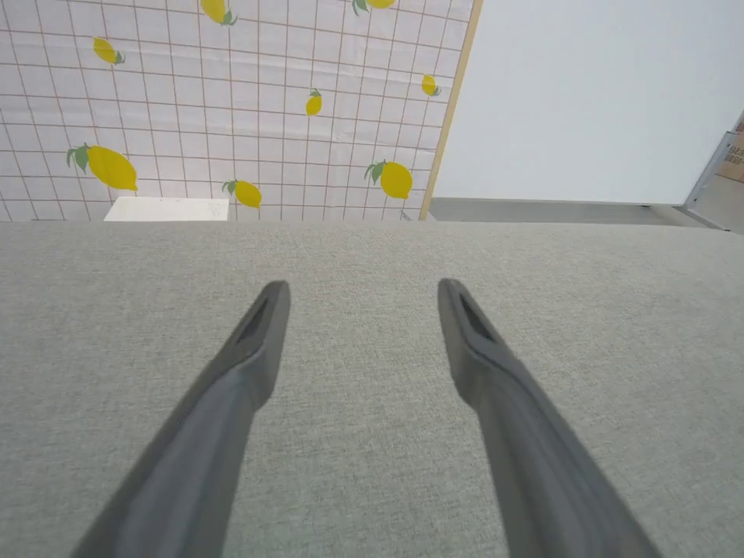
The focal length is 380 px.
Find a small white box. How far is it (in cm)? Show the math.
Pixel: (166, 209)
Endpoints: (109, 209), (229, 209)
Apparent span = 229 − 109 = 120 px
True span ≈ 21.7 cm
Depth = focal length × true span / apparent span = 380 × 21.7 / 120 = 68.7 cm
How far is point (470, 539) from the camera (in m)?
0.145
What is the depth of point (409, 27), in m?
0.673
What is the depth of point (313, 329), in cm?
22.6
